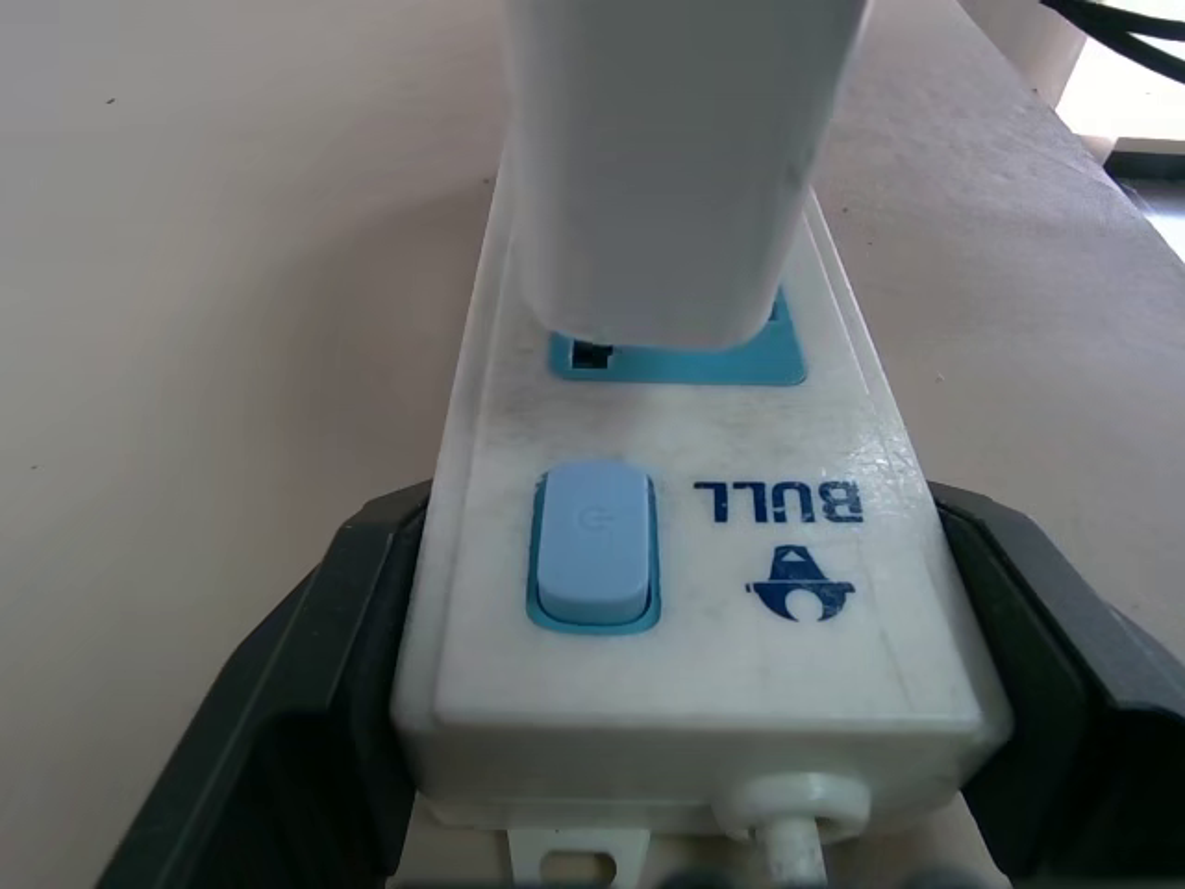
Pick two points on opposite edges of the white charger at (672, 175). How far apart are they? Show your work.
Actual size ≈ 2.5 cm
Endpoints: (515, 175), (808, 175)
Size in the image = 808 − 515 = 293 px
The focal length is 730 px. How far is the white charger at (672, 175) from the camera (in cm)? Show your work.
Depth = focal length × actual size / size in the image = 730 × 2.5 / 293 = 6.2 cm
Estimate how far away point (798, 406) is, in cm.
9.3
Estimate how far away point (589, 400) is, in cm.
9.2
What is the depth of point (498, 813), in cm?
7.9
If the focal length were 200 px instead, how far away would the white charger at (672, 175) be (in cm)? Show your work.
Depth = focal length × actual size / size in the image = 200 × 2.5 / 293 = 1.7 cm
